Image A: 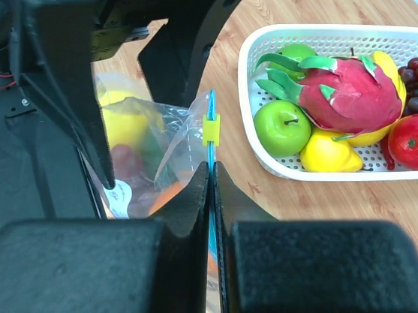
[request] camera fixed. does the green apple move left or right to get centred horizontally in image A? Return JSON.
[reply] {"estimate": "left"}
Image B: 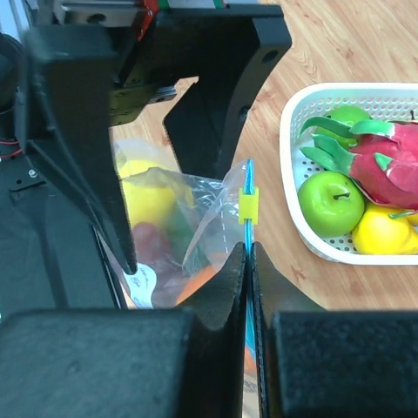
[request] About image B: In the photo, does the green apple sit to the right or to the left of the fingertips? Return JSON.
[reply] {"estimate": "right"}
